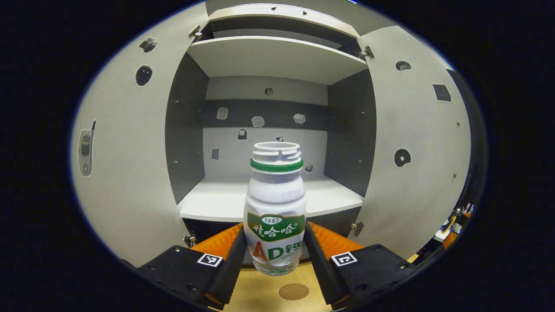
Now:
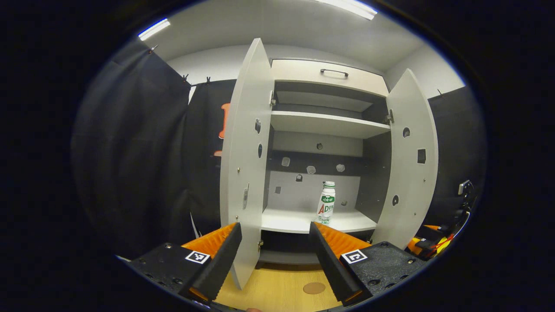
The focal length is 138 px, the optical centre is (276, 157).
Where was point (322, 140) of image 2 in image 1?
[273, 84]
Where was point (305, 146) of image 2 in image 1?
[249, 92]
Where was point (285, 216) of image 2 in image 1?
[225, 189]
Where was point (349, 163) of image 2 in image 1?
[311, 112]
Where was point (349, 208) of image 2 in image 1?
[317, 175]
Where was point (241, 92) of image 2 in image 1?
out of view
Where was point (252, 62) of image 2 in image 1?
out of view
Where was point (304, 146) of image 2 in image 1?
[248, 92]
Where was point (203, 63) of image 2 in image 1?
out of view
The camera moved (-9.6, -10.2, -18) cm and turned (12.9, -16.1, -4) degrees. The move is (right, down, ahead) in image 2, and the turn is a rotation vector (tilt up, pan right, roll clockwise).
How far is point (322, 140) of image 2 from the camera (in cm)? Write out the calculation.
In image 1: (273, 84)
Lens distortion: too large to triangulate
Estimated depth: about 69.6 cm
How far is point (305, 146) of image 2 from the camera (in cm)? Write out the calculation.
In image 1: (249, 92)
Lens distortion: too large to triangulate
Estimated depth: about 70.1 cm
